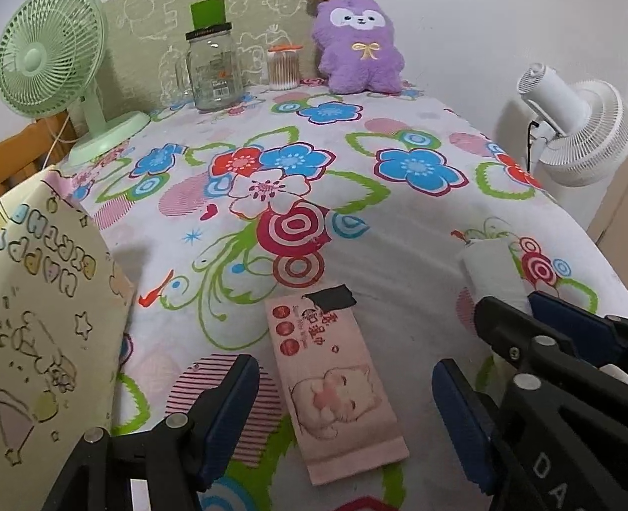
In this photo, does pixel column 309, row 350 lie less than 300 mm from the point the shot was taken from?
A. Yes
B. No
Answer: A. Yes
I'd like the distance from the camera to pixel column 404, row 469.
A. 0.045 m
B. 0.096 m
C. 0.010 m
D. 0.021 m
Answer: B. 0.096 m
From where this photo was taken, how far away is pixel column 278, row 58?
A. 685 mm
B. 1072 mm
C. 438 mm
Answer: C. 438 mm
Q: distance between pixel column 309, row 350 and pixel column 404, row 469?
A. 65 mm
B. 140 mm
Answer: A. 65 mm
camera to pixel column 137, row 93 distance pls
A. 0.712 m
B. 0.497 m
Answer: B. 0.497 m
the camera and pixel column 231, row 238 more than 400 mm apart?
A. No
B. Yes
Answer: A. No
